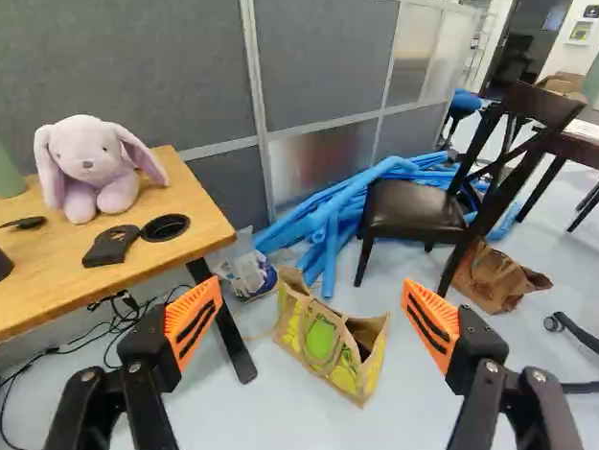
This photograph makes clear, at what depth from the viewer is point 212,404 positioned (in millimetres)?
816

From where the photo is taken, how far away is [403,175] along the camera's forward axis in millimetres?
1631

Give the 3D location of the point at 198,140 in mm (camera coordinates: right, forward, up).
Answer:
(-400, 952, 333)

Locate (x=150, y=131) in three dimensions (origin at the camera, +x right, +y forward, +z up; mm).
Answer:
(-529, 859, 330)

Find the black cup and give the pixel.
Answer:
(1, 266)

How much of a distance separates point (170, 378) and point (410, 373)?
1.04 meters

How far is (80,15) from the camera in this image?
0.63 meters

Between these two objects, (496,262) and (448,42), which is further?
(448,42)

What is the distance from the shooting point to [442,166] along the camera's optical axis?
1850 mm

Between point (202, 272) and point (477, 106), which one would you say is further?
point (477, 106)

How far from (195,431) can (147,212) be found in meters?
0.76

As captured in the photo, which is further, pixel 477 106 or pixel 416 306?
pixel 477 106

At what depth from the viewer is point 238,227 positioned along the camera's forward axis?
1.28 m

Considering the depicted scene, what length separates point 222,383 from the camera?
870 millimetres

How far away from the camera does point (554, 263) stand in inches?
51.05

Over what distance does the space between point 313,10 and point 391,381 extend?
1.50m

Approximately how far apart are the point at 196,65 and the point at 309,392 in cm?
123.8

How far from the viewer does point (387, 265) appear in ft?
4.34
